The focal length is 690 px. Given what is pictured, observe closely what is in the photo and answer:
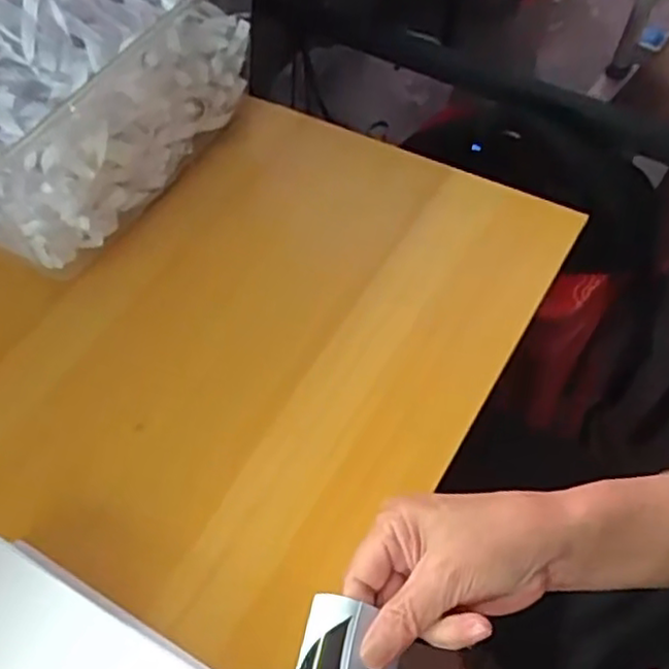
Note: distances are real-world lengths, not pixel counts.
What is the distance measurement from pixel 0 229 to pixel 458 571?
1.333ft

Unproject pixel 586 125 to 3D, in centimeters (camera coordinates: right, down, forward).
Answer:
(26.3, -21.4, 76.5)

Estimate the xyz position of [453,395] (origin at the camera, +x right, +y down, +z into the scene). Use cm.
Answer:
(8.3, 4.5, 48.5)

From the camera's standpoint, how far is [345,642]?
0.310m

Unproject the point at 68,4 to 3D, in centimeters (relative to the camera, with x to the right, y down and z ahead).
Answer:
(-19.3, -23.4, 52.7)

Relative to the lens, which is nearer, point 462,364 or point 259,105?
point 462,364

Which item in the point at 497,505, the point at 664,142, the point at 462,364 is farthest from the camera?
the point at 664,142

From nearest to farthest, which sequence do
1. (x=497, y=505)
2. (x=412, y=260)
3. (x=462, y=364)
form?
1. (x=497, y=505)
2. (x=462, y=364)
3. (x=412, y=260)

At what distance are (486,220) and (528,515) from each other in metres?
0.313

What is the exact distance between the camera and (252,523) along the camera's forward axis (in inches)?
16.91

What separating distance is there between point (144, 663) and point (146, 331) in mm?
246

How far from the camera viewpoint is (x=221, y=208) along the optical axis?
0.590 m

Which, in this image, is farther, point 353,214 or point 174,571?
point 353,214

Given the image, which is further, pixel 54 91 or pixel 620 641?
pixel 54 91

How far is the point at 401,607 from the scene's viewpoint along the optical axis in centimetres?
31.4

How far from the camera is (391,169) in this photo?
2.017ft

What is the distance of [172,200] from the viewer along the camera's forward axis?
23.10 inches

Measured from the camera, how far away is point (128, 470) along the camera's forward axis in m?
0.454

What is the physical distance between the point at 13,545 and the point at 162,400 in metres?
0.136

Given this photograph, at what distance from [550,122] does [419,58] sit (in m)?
0.183

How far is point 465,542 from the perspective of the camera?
1.035 ft

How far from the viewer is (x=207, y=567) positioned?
1.357 ft

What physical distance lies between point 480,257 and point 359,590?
32.1 cm
